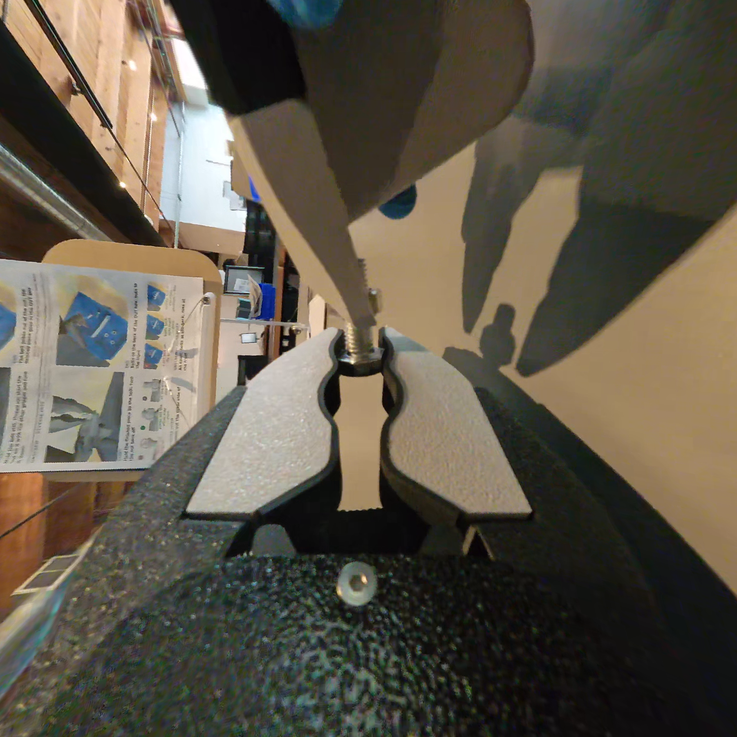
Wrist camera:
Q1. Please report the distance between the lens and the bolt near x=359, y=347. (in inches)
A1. 4.2 in.

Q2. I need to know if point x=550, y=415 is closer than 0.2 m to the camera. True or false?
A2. True.

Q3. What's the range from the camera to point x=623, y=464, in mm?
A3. 79 mm.

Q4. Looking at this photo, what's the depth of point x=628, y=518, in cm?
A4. 7.7 cm.

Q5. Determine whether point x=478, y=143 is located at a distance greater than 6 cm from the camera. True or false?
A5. True.

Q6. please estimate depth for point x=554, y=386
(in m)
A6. 0.097 m.

